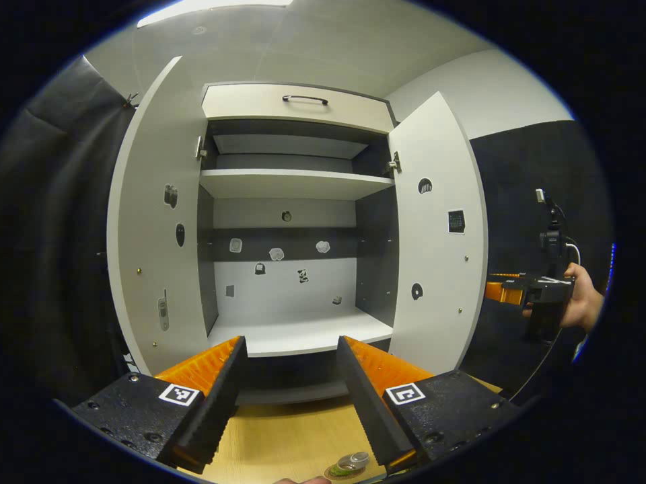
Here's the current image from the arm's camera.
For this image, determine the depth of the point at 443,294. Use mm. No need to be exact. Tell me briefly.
Roughly 364 mm from the viewpoint.
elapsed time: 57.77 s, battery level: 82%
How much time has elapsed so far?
57.77 seconds have elapsed.
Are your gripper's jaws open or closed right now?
My gripper is open.
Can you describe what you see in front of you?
I see a white and grey cabinet with its two doors open and small stickers on its surfaces, with my gripper's jaws in the foreground and a hand holding another device on the right.
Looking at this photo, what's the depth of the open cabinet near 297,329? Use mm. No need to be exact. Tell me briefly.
The open cabinet near 297,329 sits about 556 mm away.
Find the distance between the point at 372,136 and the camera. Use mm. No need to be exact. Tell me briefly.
Roughly 541 mm from the viewpoint.
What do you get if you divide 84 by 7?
It's 12.
